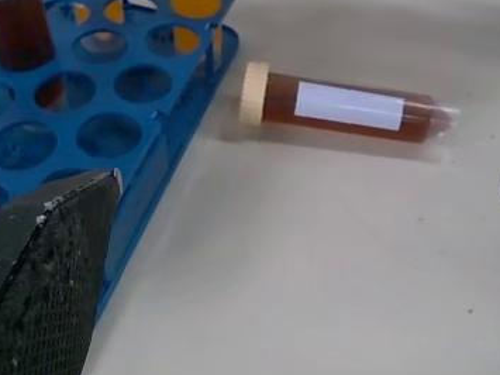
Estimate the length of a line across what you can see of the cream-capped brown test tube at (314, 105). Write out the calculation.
Real size ≈ 11.4 cm
Edge pixels: (243, 91), (445, 131)
Size in pixels = √((445 - 243)² + (131 - 91)²) = 206 px
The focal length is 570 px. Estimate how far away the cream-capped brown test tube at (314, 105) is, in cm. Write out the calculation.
Depth = focal length · real size / size in pixels = 570 · 11.4 / 206 = 31.5 cm
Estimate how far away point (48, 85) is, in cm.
26.6
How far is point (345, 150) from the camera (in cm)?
30.7
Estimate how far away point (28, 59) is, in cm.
26.3
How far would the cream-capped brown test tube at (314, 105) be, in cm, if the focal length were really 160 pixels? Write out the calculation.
Depth = focal length · real size / size in pixels = 160 · 11.4 / 206 = 8.9 cm
